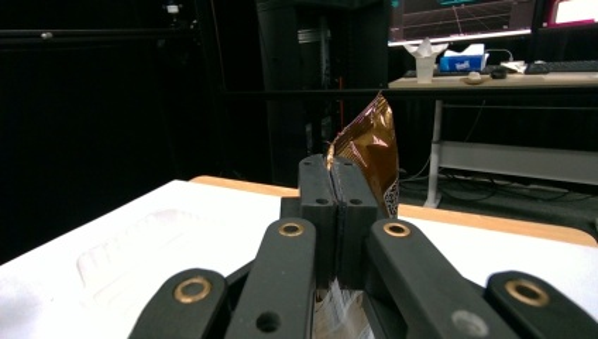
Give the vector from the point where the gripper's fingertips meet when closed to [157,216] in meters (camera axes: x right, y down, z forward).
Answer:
(-0.196, 0.057, 0.293)

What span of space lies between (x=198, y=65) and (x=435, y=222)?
1419 mm

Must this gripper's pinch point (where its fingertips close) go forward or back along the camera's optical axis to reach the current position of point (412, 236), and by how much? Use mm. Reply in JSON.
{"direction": "back", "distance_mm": 44}

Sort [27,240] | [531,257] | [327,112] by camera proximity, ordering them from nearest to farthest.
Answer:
1. [531,257]
2. [27,240]
3. [327,112]

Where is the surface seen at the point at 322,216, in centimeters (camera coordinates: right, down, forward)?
(0.6, 1.2, 8.0)

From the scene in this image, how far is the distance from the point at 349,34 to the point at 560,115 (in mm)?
1221

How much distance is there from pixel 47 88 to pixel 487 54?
1.69m

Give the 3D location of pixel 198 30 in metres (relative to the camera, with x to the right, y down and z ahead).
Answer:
(-0.465, -0.644, 1.417)

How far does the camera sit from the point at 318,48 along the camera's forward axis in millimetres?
2104

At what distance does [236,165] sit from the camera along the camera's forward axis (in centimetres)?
177.9

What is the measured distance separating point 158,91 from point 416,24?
1.24 m

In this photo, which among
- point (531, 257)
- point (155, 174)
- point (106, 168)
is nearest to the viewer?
point (531, 257)

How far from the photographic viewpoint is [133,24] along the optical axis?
4.033 feet

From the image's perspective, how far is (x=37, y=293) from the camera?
41.8 cm

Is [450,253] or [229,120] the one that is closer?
[450,253]

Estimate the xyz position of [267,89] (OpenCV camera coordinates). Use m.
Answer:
(-0.159, -0.405, 1.565)

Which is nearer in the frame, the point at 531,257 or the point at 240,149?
the point at 531,257

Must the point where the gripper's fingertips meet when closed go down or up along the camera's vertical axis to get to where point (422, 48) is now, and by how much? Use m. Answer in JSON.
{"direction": "up", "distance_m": 0.466}

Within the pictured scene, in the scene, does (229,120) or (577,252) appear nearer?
(577,252)

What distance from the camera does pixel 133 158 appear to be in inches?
51.56

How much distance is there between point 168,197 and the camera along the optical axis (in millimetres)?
655

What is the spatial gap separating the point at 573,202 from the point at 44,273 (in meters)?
2.26

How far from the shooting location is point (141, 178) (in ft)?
4.45

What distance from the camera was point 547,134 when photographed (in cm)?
159.2

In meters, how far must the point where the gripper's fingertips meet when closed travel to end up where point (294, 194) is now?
0.50

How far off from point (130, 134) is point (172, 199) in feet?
2.64

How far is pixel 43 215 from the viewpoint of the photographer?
1044 millimetres
